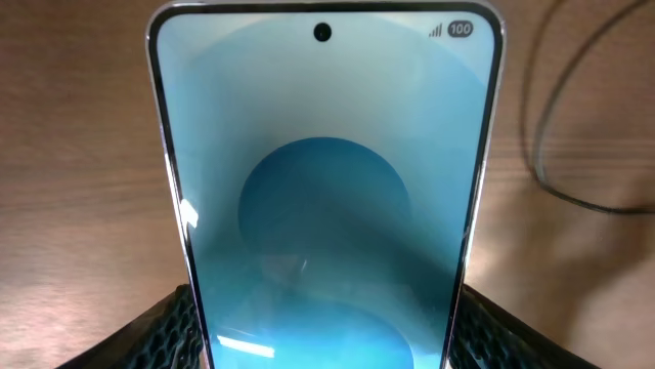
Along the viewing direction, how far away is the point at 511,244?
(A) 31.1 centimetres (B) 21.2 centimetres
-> A
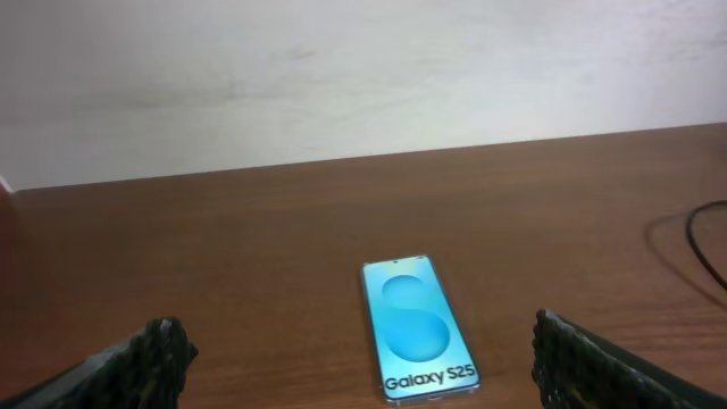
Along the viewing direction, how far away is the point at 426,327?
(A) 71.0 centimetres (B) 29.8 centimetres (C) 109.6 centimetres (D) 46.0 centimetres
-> B
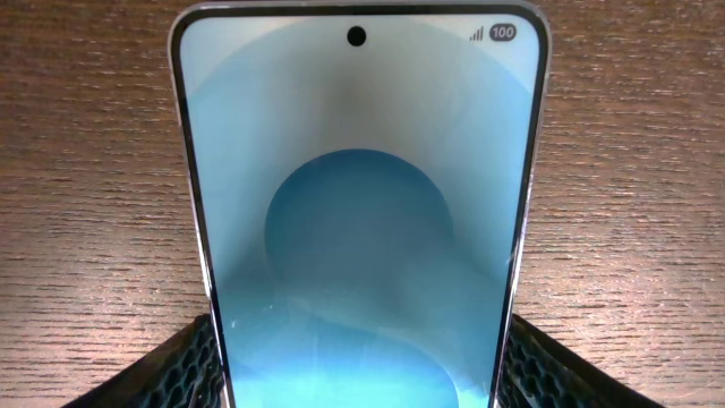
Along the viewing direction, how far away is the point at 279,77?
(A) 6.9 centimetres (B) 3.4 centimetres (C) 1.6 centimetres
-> A
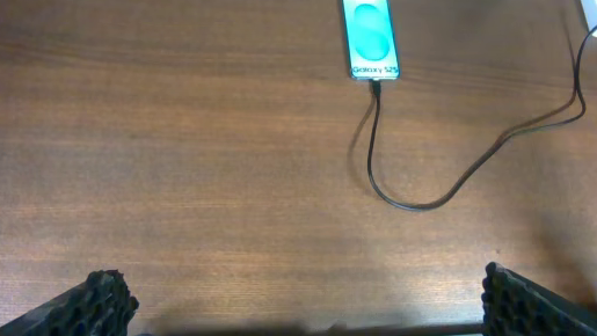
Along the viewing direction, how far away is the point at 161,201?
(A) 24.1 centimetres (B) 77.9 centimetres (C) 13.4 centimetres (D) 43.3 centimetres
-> D
